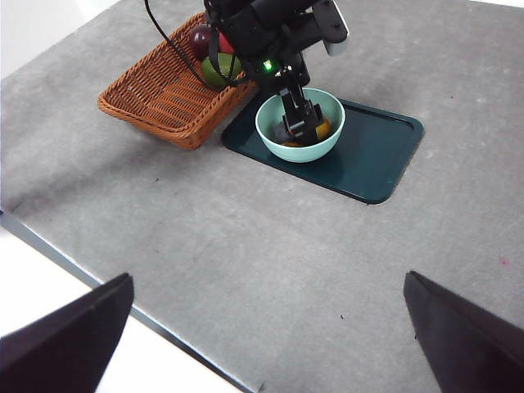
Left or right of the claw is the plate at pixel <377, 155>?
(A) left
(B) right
(B) right
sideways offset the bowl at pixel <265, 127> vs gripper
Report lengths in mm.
Left by 4 mm.
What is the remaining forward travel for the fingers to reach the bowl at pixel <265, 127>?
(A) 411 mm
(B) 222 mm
(A) 411 mm
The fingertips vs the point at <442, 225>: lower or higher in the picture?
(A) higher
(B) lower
(B) lower
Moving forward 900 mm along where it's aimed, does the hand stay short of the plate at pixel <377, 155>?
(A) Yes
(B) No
(B) No
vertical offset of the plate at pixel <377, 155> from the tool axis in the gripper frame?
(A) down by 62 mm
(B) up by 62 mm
(A) down by 62 mm
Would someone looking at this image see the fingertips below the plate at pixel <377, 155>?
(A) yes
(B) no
(A) yes
